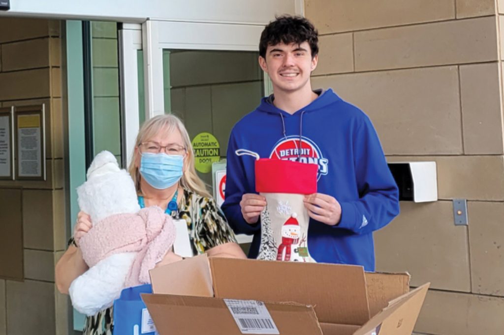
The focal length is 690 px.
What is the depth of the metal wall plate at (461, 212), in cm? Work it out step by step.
Edge pixels: (459, 199), (461, 225)
Real size: about 12.9 cm
Size in pixels = sqrt((461 - 459)^2 + (225 - 199)^2) = 26 px
Depth = focal length * real size / size in pixels = 690 * 12.9 / 26 = 342.3 cm
